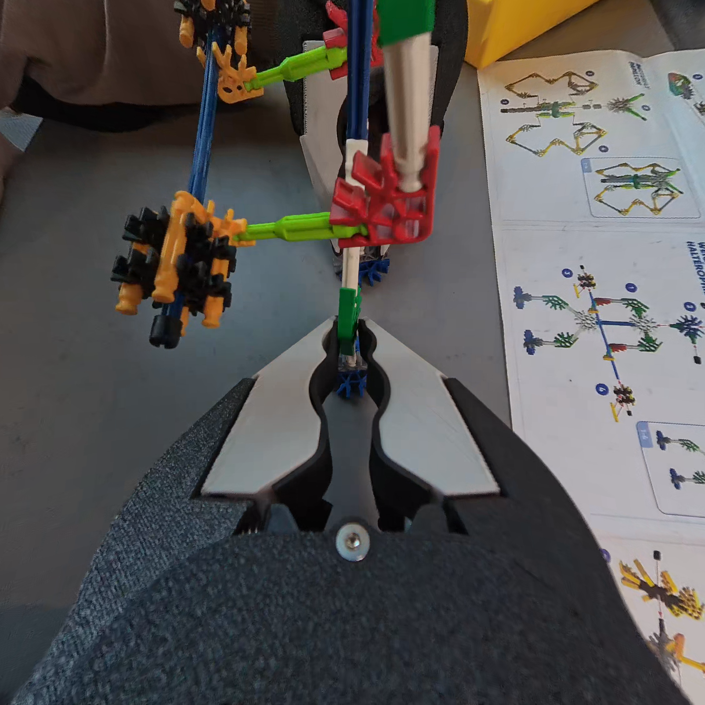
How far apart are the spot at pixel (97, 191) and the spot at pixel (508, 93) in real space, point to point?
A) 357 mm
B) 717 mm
A)
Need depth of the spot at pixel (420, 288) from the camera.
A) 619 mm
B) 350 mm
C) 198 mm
C)
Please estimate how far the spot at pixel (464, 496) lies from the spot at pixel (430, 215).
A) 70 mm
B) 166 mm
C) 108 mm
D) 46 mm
A)
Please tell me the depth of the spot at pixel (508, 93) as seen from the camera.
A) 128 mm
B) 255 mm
B)
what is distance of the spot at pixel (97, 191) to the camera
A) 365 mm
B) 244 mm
B)
